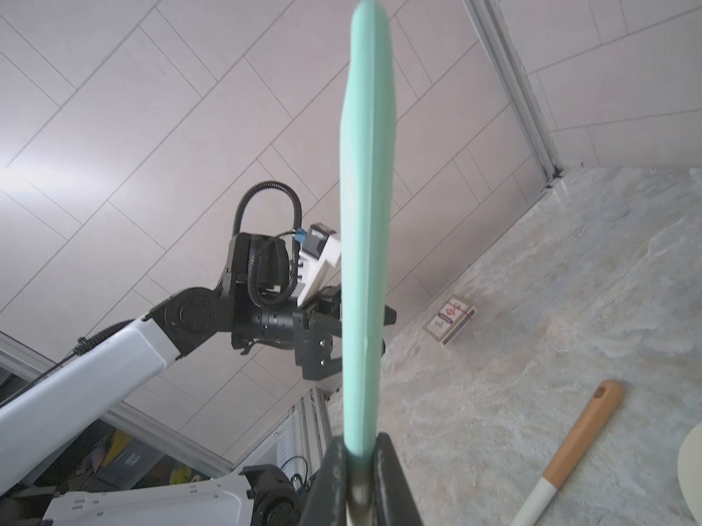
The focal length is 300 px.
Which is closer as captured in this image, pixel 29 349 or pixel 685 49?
pixel 685 49

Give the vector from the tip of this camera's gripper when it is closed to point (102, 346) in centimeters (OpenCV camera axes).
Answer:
(-25.3, 2.4, 20.7)

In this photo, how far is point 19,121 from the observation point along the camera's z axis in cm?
51.2

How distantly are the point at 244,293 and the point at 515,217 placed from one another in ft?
2.125

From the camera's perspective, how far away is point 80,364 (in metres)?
0.288

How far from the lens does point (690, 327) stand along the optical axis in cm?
31.2

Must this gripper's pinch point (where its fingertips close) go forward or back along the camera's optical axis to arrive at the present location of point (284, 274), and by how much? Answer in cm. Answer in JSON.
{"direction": "forward", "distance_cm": 27.4}

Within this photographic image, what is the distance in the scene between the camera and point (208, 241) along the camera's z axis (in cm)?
61.3

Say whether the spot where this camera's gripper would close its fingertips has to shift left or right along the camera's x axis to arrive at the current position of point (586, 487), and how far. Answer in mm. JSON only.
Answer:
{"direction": "right", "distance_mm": 235}

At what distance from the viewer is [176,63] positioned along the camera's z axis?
53.3 cm

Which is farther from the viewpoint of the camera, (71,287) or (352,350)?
(71,287)

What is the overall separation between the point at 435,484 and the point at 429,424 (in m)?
0.079

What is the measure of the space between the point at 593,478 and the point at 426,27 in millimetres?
689

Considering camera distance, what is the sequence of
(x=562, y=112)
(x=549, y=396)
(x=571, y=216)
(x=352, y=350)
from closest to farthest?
(x=352, y=350), (x=549, y=396), (x=571, y=216), (x=562, y=112)

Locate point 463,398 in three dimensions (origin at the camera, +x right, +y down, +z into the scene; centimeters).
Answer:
(17.1, 19.4, 43.7)

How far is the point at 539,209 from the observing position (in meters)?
0.602

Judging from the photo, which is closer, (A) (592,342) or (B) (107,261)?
(A) (592,342)

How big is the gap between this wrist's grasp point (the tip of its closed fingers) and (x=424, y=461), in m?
0.399

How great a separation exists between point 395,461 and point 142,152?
660 mm

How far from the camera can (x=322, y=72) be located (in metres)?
0.572

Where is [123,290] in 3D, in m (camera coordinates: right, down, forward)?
(-0.462, 0.054, 0.608)

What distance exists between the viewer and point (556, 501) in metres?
0.291

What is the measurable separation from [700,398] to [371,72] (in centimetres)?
42.3

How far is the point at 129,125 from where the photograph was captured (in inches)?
21.31

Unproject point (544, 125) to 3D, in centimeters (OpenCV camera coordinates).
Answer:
(41.1, -27.0, 63.1)

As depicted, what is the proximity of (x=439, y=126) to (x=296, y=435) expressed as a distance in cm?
69.6

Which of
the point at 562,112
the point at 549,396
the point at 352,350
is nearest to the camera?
the point at 352,350
